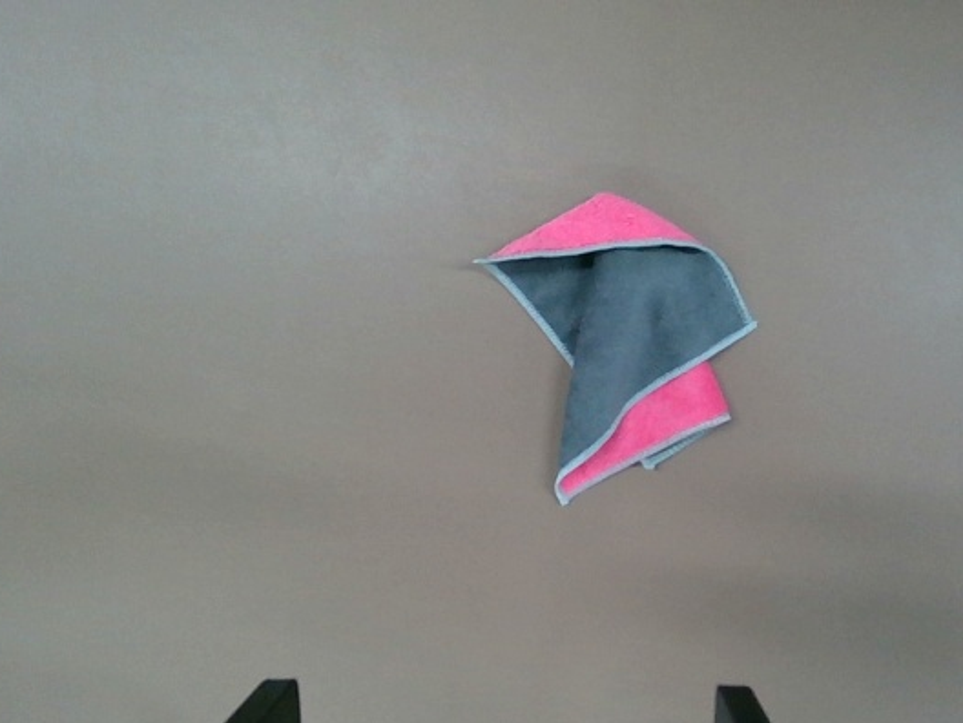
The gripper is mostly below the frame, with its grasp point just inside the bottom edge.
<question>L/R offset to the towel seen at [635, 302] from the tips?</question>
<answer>Roughly 6.9 centimeters right.</answer>
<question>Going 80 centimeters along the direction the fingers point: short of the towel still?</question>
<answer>No.</answer>
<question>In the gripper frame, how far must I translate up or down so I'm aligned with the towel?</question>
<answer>Move 12.0 centimeters up.</answer>
